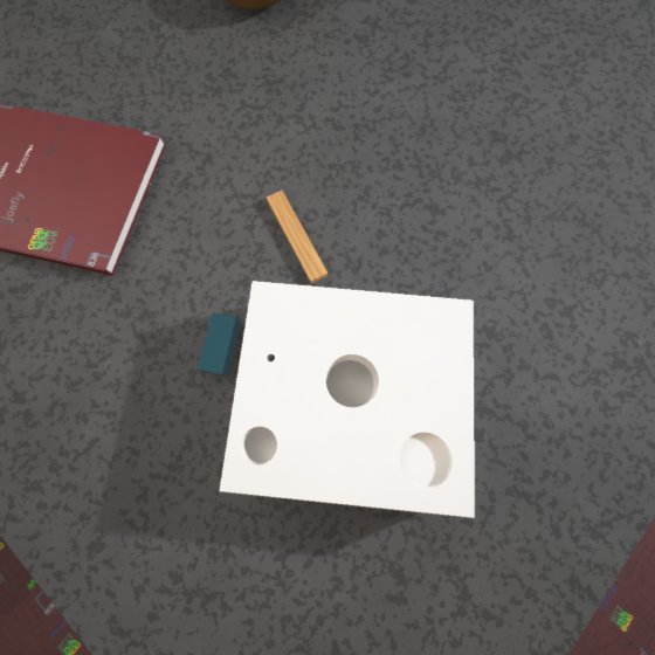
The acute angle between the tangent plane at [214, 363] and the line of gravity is 90 degrees.
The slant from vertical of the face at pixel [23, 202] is 90 degrees.
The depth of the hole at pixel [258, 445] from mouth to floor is 0.017 m.
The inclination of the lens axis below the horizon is 76 degrees.
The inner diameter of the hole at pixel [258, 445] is 0.026 m.
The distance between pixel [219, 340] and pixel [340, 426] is 0.127 m.
